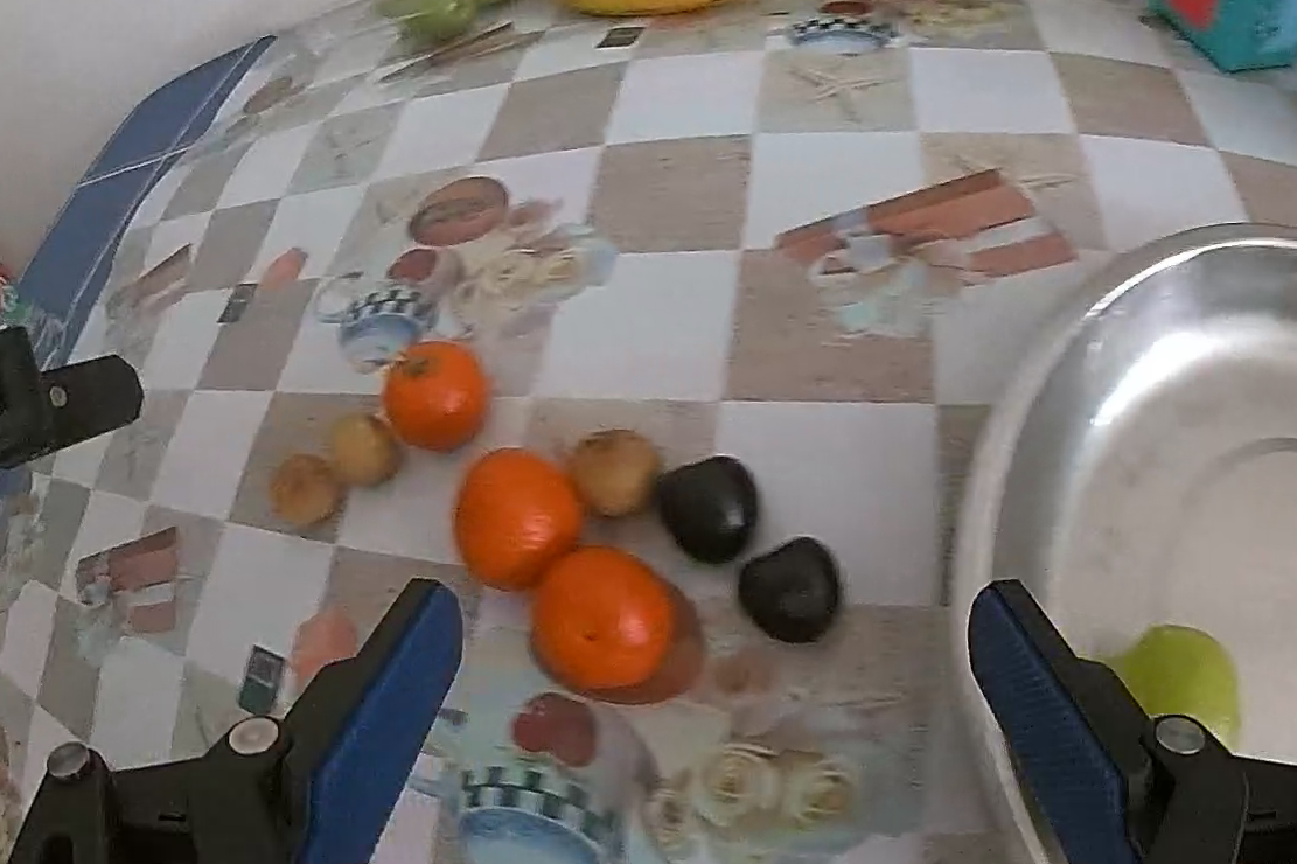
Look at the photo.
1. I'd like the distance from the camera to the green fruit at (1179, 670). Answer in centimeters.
12.8 cm.
